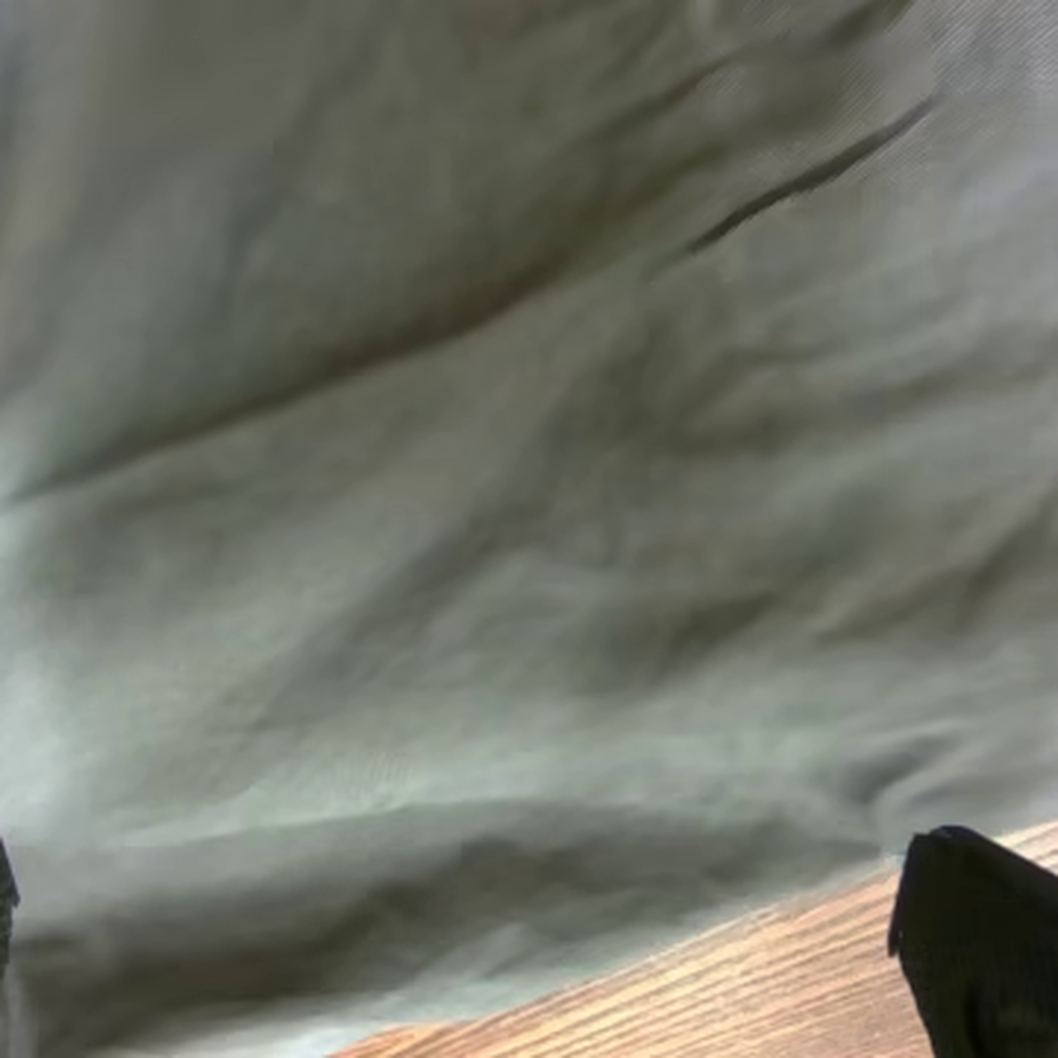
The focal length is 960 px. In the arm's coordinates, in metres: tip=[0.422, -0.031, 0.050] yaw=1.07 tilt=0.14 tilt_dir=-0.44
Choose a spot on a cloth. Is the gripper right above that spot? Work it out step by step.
Cloth: at (392, 459)
Where the gripper would land: (451, 555)
Gap right in the image ≈ -0.009 m
Gap up in the image ≈ 0.016 m
Image right, in the arm's axes = (cos(yaw), sin(yaw)) = (cos(1.07), sin(1.07)) = (0.480, 0.877)
Image up, in the arm's axes = (-sin(yaw), cos(yaw)) = (-0.877, 0.480)
Move = gap right · image right + gap up · image up = -0.009 · (0.480, 0.877) + 0.016 · (-0.877, 0.480) = (-0.018, 0.000) m
Target = tip + move = (0.422, -0.031) + (-0.018, 0.000) = (0.404, -0.031) m
Length of the move = √((-0.018)² + 0.000²) = 0.018 m
Lined up (within 0.02 m)? 0.018 < 0.02, so yes
